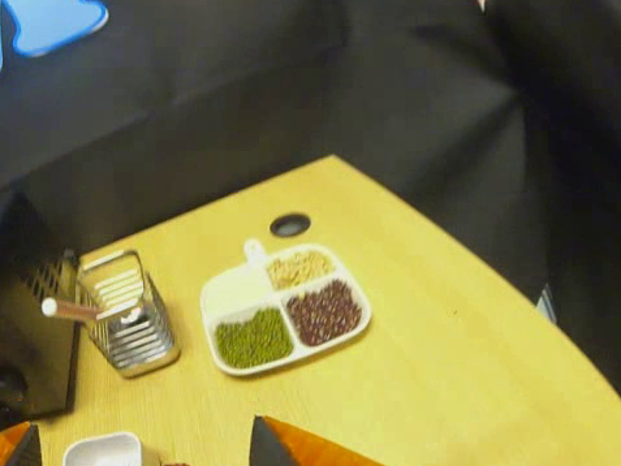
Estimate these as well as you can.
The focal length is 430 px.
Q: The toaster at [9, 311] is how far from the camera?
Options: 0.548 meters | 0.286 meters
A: 0.286 meters
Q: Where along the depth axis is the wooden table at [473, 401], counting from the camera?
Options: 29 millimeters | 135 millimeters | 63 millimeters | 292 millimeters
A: 292 millimeters
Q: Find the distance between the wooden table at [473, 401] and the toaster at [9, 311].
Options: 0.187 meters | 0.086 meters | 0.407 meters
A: 0.407 meters
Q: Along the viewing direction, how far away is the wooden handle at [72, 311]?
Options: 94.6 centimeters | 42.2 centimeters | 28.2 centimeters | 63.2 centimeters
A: 28.2 centimeters
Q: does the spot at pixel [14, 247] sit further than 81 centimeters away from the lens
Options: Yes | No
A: No
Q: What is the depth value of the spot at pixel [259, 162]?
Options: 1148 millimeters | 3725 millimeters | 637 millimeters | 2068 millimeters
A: 637 millimeters
